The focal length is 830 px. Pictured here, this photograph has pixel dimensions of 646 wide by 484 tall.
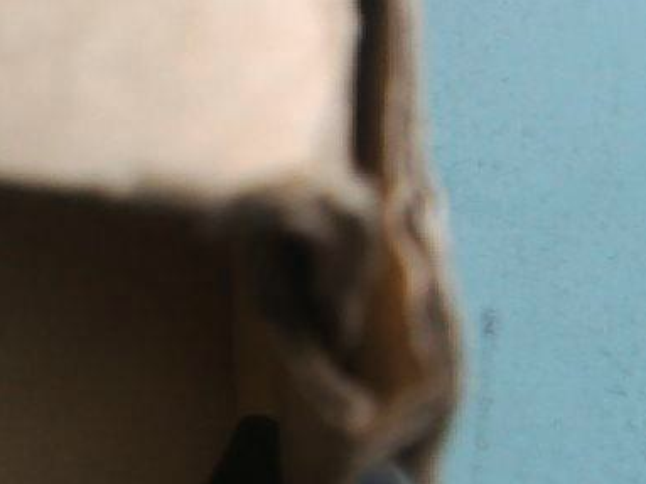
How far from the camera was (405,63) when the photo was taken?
1.001 ft

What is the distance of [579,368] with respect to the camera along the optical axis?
0.272 m

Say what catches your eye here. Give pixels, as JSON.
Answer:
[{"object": "box", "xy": [336, 329]}]

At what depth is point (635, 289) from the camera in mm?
286

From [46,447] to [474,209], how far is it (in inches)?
6.41

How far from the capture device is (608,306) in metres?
0.282

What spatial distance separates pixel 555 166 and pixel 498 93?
0.111 ft

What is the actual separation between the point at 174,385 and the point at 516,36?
200mm

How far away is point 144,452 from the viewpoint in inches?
7.52

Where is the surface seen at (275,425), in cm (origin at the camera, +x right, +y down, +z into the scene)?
(-0.6, 2.5, 11.3)

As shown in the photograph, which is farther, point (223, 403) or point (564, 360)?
point (564, 360)

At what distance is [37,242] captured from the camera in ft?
0.649

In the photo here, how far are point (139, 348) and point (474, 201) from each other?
0.459 ft

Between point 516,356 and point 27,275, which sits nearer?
point 27,275

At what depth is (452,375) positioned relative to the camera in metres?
0.261

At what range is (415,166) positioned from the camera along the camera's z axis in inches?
11.41

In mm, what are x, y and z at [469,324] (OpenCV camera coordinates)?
(47, 27, 271)
